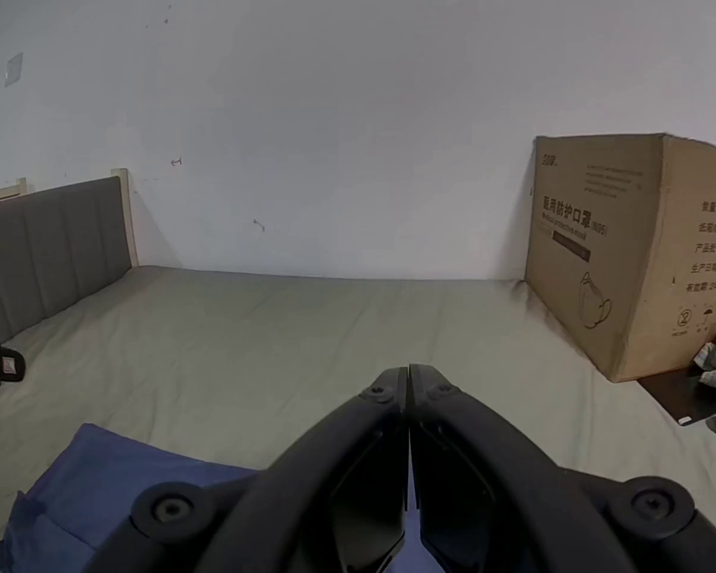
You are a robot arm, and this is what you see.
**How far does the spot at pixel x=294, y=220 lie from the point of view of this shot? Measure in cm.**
About 111.5 centimetres

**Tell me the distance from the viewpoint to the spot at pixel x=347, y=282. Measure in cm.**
About 109.5 centimetres

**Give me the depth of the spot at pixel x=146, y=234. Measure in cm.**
About 120.5 centimetres

